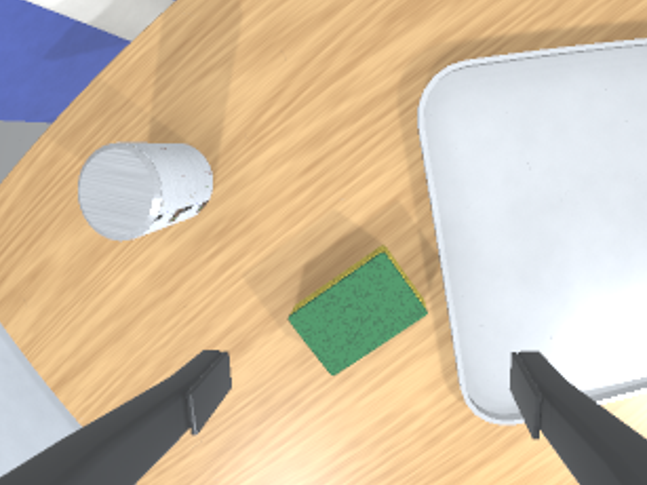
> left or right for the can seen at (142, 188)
Left.
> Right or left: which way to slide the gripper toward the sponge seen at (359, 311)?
Left.
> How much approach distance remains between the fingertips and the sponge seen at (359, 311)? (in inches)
11.0 in.
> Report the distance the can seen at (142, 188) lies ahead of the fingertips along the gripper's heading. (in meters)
0.188 m.
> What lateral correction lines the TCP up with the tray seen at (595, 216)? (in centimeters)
Right 17.8 cm.
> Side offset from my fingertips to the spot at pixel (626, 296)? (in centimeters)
Right 21.3 cm.
